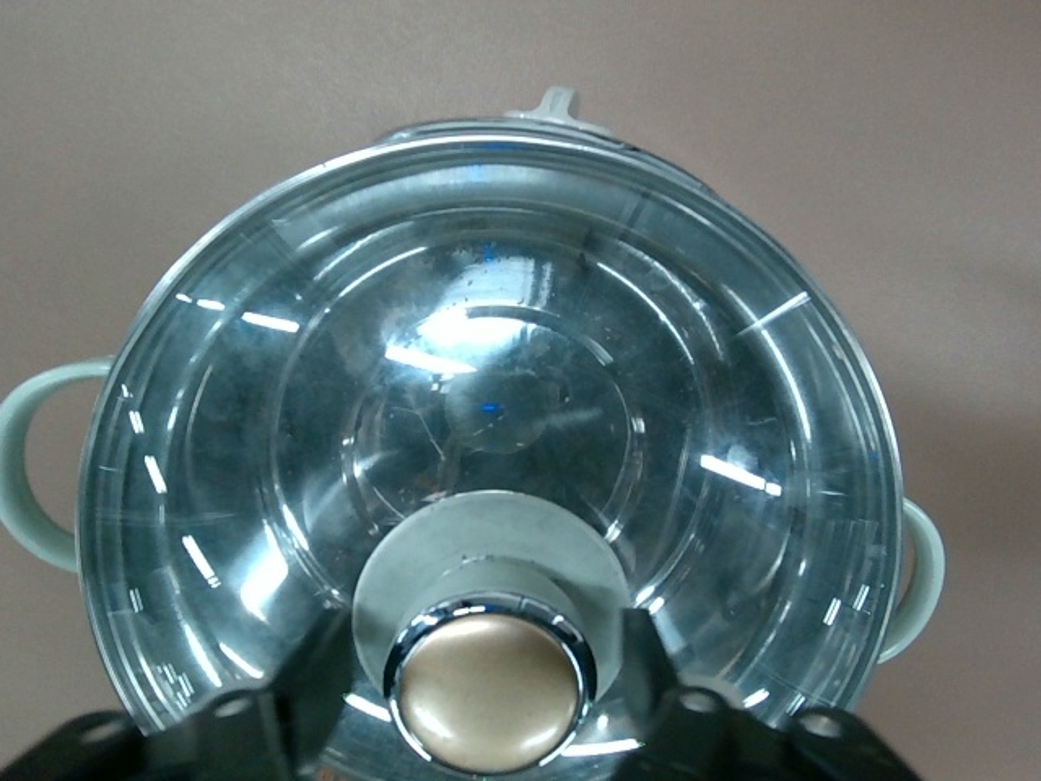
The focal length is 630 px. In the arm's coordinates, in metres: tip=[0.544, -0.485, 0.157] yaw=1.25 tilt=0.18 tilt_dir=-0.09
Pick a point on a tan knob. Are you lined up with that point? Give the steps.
Tan knob: pixel (487, 692)
Where the gripper would land: (485, 636)
Gap right in the picture ~ 0.001 m
Gap up in the picture ~ 0.007 m (as if seen from straight overhead; perspective puts the point's pixel below the landing spot)
Picture right, in the arm's axes = (cos(yaw), sin(yaw)) = (cos(1.25), sin(1.25)) = (0.315, 0.949)
Picture up, in the arm's axes = (-sin(yaw), cos(yaw)) = (-0.949, 0.315)
Move = gap right * picture right + gap up * picture up = 0.001 * (0.315, 0.949) + 0.007 * (-0.949, 0.315) = (-0.006, 0.003) m
New position = tip + move = (0.544, -0.485) + (-0.006, 0.003) = (0.538, -0.482) m
Length of the move = sqrt((-0.006)**2 + 0.003**2) = 0.007 m
Lined up (within 0.02 m)? 0.007 < 0.02, so yes
